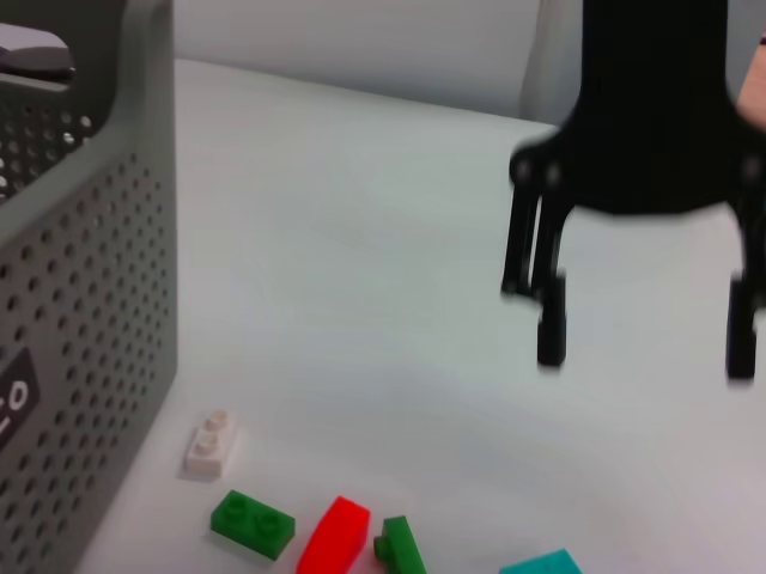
Input: If a sheet were pulled sideways across the picture so it covered the white block near (208, 451) before the red block near (339, 538), which side would it come from, right or left?
Output: Left
Input: In a 1x2 grid whose cells are indexed by increasing x, which cell contains the small green block near (241, 519), column 0 or column 1?
Output: Column 0
Input: A gripper sweeps horizontally across the image from the left edge to the right edge. Which does it pass first, the white block near (208, 451) or the red block near (339, 538)?
Output: The white block
Input: If I flick the grey basket near (89, 334) sideways toward whichever left-or-right border of the image is closest, does it go left or right?
Output: Left
